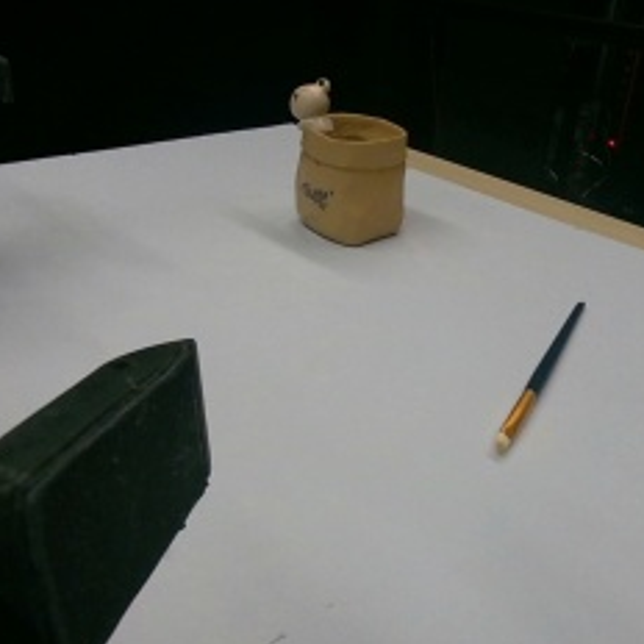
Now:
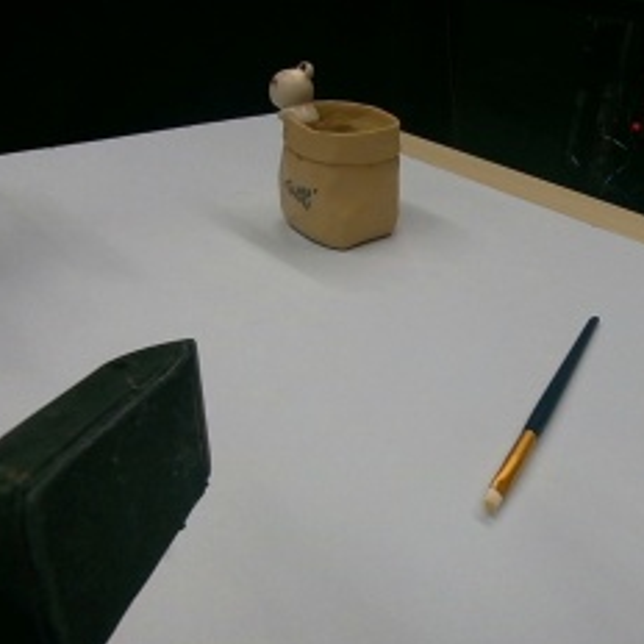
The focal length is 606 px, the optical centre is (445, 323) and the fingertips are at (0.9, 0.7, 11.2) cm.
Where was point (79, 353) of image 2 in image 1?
[124, 334]
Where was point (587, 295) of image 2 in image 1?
[576, 288]
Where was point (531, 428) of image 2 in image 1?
[531, 387]
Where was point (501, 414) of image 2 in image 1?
[502, 376]
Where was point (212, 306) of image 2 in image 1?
[241, 294]
